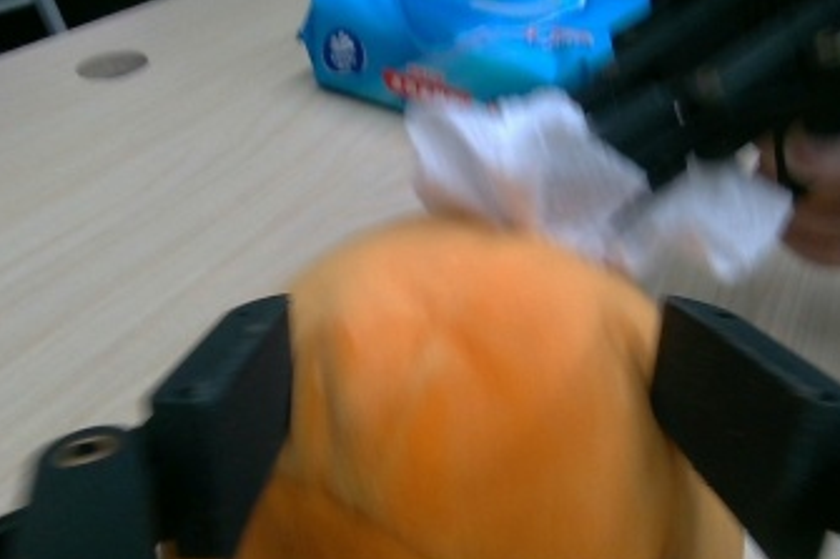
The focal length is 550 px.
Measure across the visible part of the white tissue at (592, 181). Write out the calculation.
Real size ≈ 9.2 cm
Opposite edges: (406, 123), (776, 240)
Size in pixels = √((776 - 406)² + (240 - 123)²) = 388 px
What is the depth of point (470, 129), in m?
0.117
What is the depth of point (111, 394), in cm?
20.7
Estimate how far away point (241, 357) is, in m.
0.073
